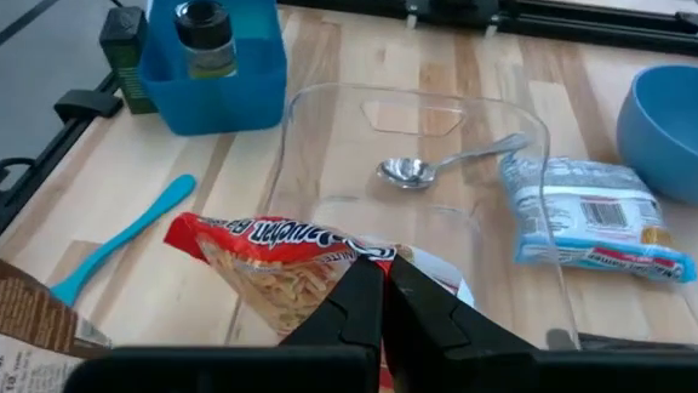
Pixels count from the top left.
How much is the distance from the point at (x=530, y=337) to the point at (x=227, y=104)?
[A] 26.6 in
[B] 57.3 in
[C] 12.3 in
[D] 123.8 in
C
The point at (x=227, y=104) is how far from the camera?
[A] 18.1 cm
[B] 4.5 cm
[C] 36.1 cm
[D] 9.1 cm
C
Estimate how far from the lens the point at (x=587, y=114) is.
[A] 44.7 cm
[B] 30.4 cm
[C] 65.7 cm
A
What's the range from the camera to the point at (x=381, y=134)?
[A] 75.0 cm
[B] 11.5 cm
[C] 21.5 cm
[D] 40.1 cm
D
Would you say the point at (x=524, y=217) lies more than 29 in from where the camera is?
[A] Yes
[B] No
B
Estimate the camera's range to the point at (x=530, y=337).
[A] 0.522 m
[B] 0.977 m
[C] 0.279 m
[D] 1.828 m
C
